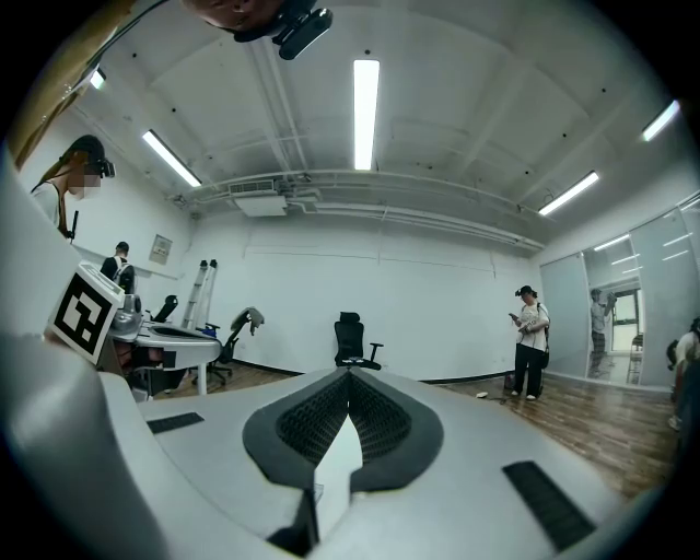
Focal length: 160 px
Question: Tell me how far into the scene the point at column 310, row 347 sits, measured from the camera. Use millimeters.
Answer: Around 2448 mm.

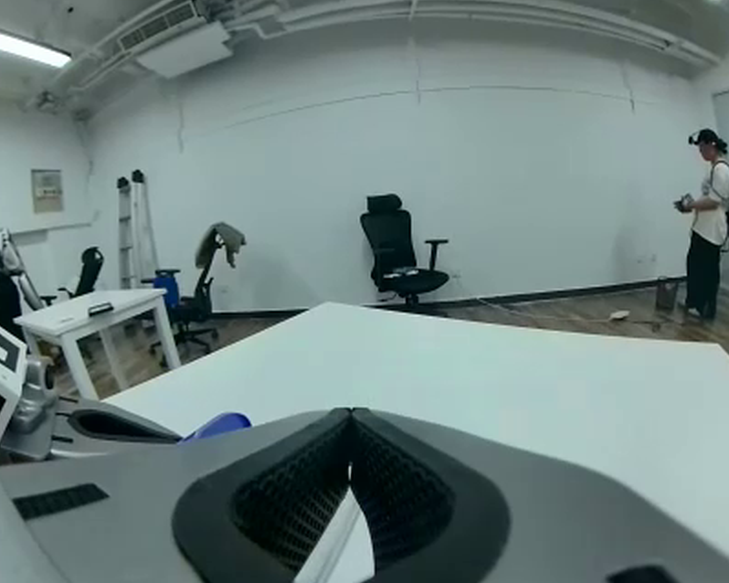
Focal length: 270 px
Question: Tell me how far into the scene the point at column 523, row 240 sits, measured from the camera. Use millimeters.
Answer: Around 2410 mm.

